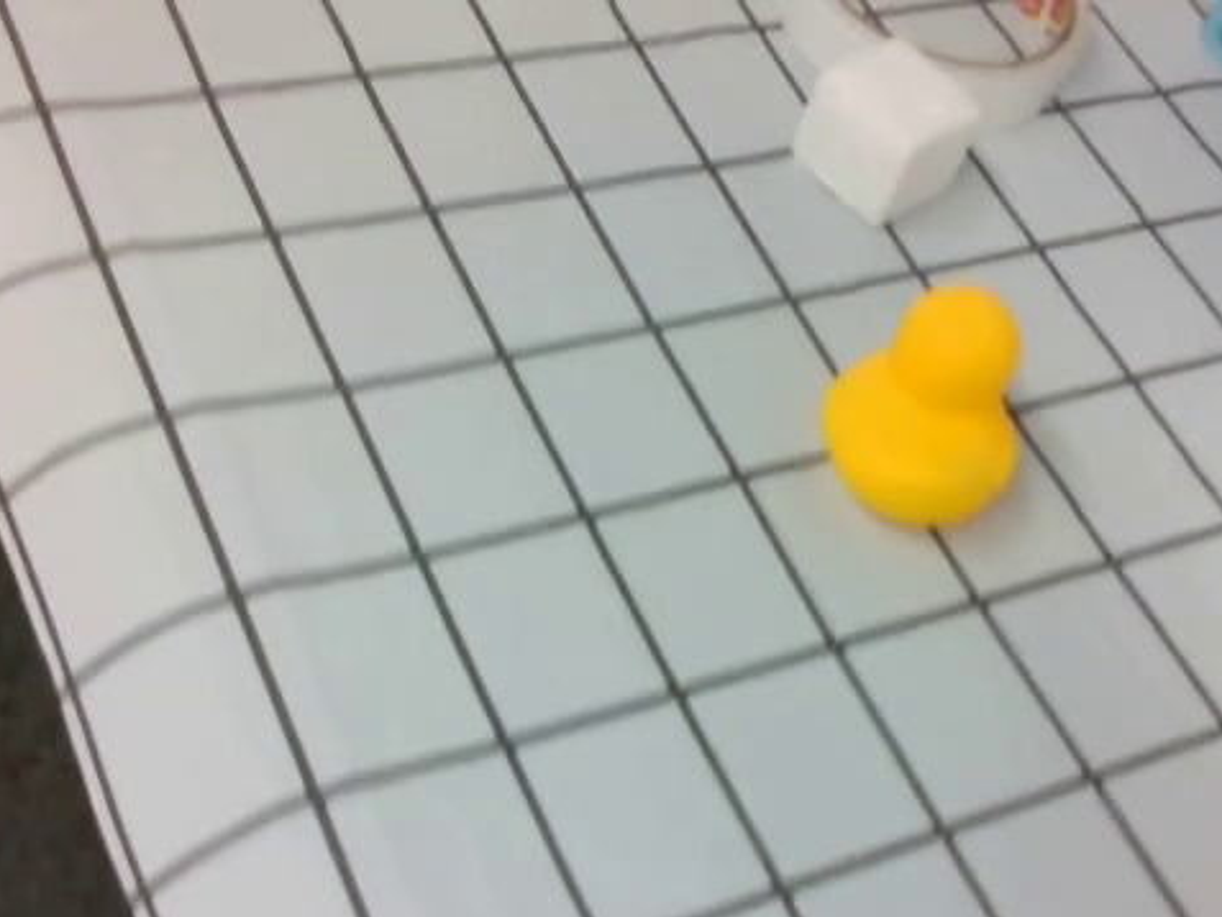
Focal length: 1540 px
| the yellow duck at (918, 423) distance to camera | 34.4 cm |
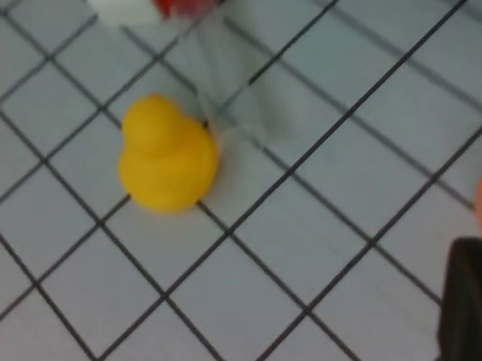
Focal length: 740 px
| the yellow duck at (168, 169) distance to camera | 33.4 cm |
